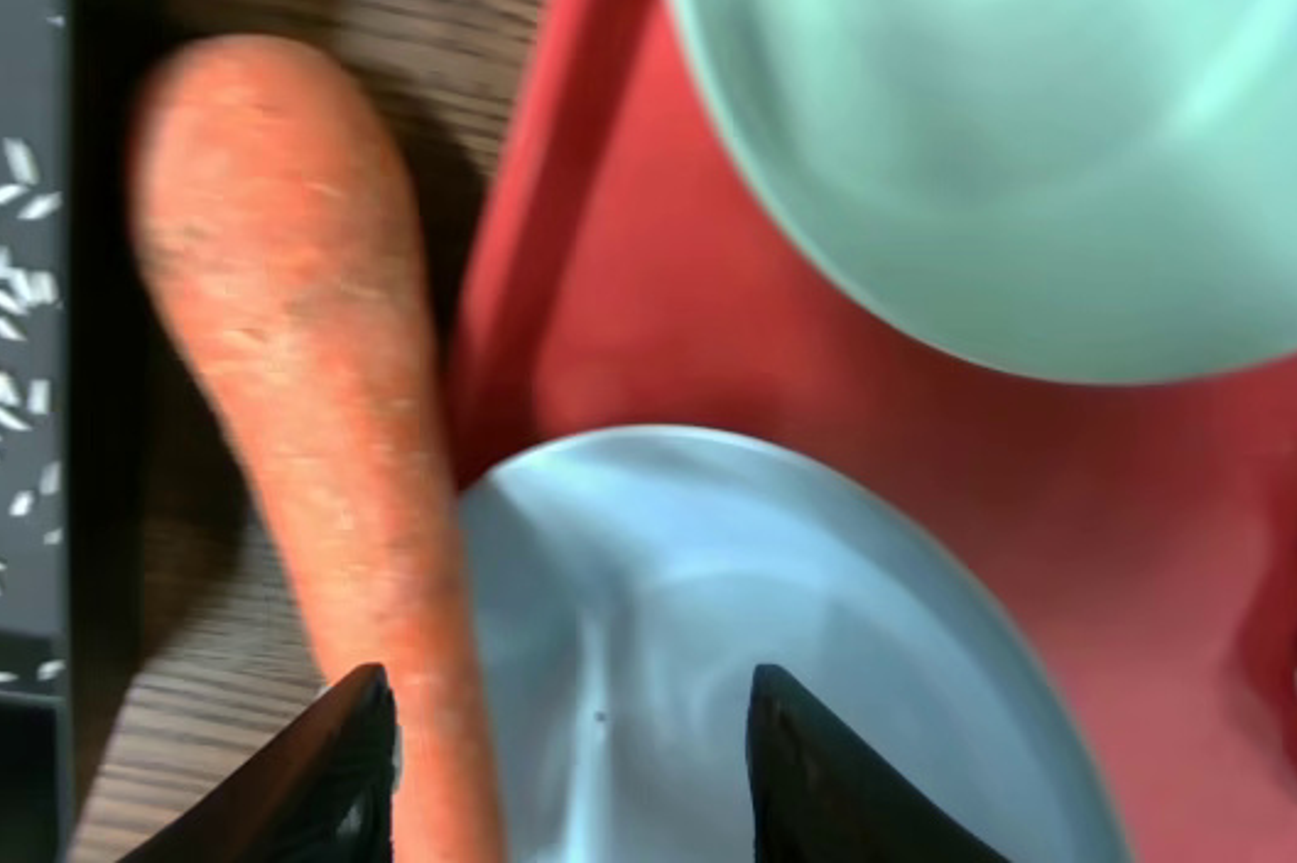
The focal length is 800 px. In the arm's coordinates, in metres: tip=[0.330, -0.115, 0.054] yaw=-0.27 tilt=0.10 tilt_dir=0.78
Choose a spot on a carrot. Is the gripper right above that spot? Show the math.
Carrot: at (273, 192)
Going straight down, the gripper lands at: (559, 522)
Offset right in the image ≈ -0.038 m
Offset up in the image ≈ 0.057 m
Image right, in the arm's axes = (cos(yaw), sin(yaw)) = (cos(-0.27), sin(-0.27)) = (0.964, -0.267)
Image up, in the arm's axes = (-sin(yaw), cos(yaw)) = (0.267, 0.964)
Move = offset right · image right + offset up · image up = -0.038 · (0.964, -0.267) + 0.057 · (0.267, 0.964) = (-0.021, 0.065) m
Goal = tip + move = (0.330, -0.115) + (-0.021, 0.065) = (0.309, -0.050) m
Length of the move = √((-0.021)² + 0.065²) = 0.068 m
Lined up (within 0.02 m)? 0.068 ≥ 0.02, so no
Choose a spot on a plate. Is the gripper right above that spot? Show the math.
Plate: at (682, 557)
Going straight down, the gripper lands at: (559, 522)
Offset right in the image ≈ 0.023 m
Offset up in the image ≈ -0.009 m
Image right, in the arm's axes = (cos(yaw), sin(yaw)) = (cos(-0.27), sin(-0.27)) = (0.964, -0.267)
Image up, in the arm's axes = (-sin(yaw), cos(yaw)) = (0.267, 0.964)
Move = offset right · image right + offset up · image up = 0.023 · (0.964, -0.267) + (-0.009) · (0.267, 0.964) = (0.020, -0.015) m
Goal = tip + move = (0.330, -0.115) + (0.020, -0.015) = (0.350, -0.130) m
Length of the move = √(0.020² + (-0.015)²) = 0.025 m
Lined up (within 0.02 m)? 0.025 ≥ 0.02, so no
